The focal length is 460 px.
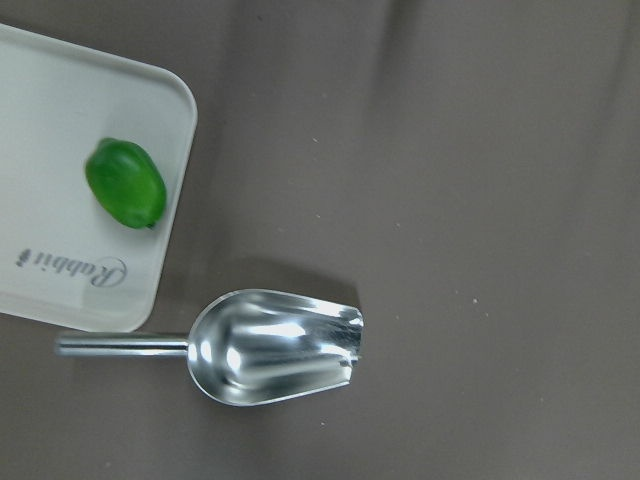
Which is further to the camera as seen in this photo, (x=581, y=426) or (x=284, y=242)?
(x=581, y=426)

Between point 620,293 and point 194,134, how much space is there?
40.1cm

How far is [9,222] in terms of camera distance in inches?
14.52

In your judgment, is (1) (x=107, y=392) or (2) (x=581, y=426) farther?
(2) (x=581, y=426)

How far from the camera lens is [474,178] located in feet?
1.296

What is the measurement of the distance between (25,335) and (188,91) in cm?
24.4

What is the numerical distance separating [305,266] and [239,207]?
74 mm

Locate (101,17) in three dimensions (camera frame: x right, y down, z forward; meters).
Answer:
(-0.169, -0.170, 0.354)

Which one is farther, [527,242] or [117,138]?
[527,242]

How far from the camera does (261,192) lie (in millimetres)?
383

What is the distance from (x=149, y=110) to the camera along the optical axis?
364mm

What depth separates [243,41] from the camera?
0.365 m

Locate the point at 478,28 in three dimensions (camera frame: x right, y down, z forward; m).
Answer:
(0.128, -0.171, 0.377)

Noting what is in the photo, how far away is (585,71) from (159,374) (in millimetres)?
444

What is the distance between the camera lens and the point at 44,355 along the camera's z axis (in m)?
0.388

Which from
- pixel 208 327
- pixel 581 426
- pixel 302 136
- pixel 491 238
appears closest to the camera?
pixel 208 327

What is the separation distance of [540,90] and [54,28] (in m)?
0.392

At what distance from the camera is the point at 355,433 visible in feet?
1.380

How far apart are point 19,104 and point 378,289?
32.3 centimetres

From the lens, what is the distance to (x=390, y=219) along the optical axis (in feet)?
1.295

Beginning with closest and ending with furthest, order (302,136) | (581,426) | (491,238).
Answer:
(302,136), (491,238), (581,426)

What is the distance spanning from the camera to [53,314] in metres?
0.379

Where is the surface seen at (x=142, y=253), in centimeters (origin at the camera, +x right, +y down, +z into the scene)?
(-14.7, 1.2, 37.9)
